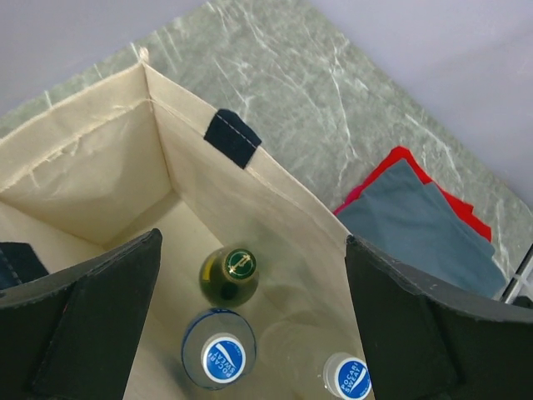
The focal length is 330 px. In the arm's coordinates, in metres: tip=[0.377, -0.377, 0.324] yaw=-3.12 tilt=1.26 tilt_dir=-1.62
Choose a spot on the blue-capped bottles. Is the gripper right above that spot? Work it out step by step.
Blue-capped bottles: pixel (221, 358)
Spot straight below the gripper: (227, 278)
Gap right in the picture ~ -0.003 m
Gap up in the picture ~ -0.057 m
Picture right, in the arm's axes = (cos(yaw), sin(yaw)) = (cos(-3.12), sin(-3.12)) = (-1.000, -0.022)
Picture up, in the arm's axes = (-sin(yaw), cos(yaw)) = (0.022, -1.000)
Move = gap right * picture right + gap up * picture up = -0.003 * (-1.000, -0.022) + (-0.057) * (0.022, -1.000) = (0.002, 0.057) m
New position = tip + move = (0.377, -0.377) + (0.002, 0.057) = (0.379, -0.320) m
Distance to move = sqrt(0.002**2 + 0.057**2) = 0.057 m
Lined up (within 0.02 m)? 0.057 >= 0.02, so no
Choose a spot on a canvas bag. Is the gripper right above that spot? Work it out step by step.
Canvas bag: pixel (279, 204)
Spot straight below the gripper: (227, 278)
Gap right in the picture ~ 0.033 m
Gap up in the picture ~ 0.051 m
Picture right, in the arm's axes = (cos(yaw), sin(yaw)) = (cos(-3.12), sin(-3.12)) = (-1.000, -0.022)
Picture up, in the arm's axes = (-sin(yaw), cos(yaw)) = (0.022, -1.000)
Move = gap right * picture right + gap up * picture up = 0.033 * (-1.000, -0.022) + 0.051 * (0.022, -1.000) = (-0.032, -0.052) m
New position = tip + move = (0.377, -0.377) + (-0.032, -0.052) = (0.345, -0.429) m
Distance to move = sqrt((-0.032)**2 + (-0.052)**2) = 0.061 m
Lined up (within 0.02 m)? 0.061 >= 0.02, so no
